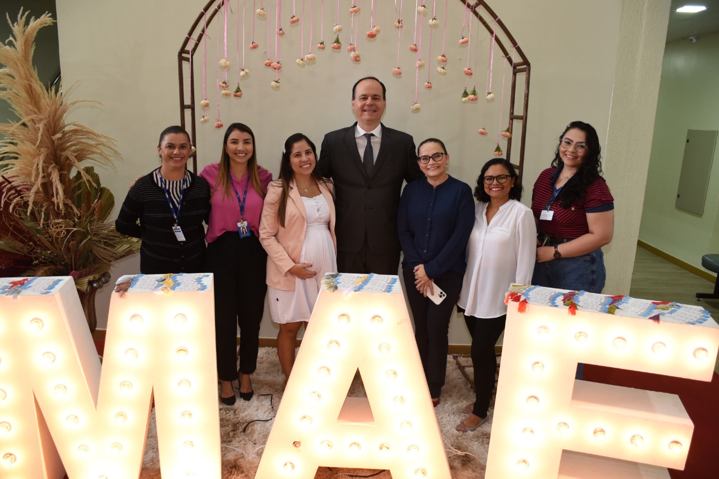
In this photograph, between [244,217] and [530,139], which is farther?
[530,139]

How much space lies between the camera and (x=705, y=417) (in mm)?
2930

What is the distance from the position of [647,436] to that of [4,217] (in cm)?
318

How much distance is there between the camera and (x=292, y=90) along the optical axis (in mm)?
3445

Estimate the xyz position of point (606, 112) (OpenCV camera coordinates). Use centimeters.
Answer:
(166, -86, 342)

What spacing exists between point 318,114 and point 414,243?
1246 millimetres

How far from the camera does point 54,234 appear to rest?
9.05ft

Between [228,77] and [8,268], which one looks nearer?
[8,268]

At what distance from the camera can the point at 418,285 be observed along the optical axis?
2783 millimetres

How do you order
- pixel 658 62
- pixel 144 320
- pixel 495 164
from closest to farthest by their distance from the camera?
pixel 144 320, pixel 495 164, pixel 658 62

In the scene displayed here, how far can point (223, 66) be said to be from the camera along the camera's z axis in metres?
2.60

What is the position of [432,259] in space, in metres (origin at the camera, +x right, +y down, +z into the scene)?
(0.40, 0.11, 2.76)

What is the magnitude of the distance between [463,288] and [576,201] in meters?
0.73

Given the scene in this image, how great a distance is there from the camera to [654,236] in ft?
24.8

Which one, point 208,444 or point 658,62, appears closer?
point 208,444

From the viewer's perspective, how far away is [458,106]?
136 inches

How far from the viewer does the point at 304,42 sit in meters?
3.39

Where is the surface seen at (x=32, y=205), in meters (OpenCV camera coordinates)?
(-1.73, -0.18, 2.68)

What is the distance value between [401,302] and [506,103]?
6.97 ft

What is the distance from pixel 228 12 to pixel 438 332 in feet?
7.95

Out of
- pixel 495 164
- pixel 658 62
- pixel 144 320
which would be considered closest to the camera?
pixel 144 320

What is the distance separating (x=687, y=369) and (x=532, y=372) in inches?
19.3

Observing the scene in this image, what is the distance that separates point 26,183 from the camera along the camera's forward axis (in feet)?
9.27
